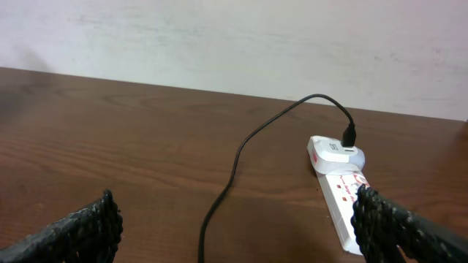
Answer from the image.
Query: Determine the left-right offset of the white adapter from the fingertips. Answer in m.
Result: right: 0.146
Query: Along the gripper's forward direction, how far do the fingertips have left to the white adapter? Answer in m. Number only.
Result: 0.209
